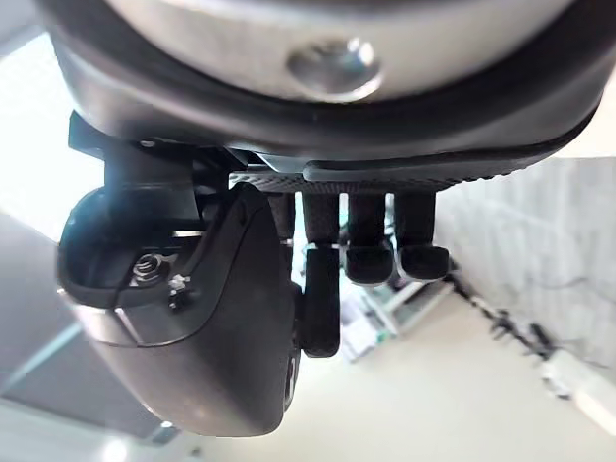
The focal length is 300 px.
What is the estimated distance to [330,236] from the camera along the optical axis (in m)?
0.14

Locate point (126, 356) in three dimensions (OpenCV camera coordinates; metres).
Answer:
(-0.031, 0.022, 0.052)

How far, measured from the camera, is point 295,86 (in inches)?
1.72

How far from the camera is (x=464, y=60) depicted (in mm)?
41

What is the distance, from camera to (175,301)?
4.8cm

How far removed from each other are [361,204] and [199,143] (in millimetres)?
91

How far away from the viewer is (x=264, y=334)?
68mm

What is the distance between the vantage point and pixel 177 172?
0.173 ft

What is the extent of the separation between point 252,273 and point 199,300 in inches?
0.57

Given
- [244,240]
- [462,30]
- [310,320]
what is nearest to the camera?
[462,30]

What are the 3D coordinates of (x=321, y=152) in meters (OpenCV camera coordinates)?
(0.002, -0.013, 0.051)

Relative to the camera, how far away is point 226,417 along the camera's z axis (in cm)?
6.5

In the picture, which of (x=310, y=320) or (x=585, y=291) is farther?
(x=585, y=291)

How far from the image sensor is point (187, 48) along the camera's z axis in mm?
41

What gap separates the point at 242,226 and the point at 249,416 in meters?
0.04

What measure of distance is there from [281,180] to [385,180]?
30mm

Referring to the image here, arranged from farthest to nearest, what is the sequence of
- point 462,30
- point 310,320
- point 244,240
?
1. point 310,320
2. point 244,240
3. point 462,30

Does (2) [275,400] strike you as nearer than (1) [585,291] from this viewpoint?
Yes

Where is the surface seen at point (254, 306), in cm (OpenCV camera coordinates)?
(-1.2, 1.6, 6.4)

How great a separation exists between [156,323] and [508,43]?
0.07 m

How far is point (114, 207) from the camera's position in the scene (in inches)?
2.16

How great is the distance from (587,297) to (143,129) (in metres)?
1.82

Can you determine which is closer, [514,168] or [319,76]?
[319,76]
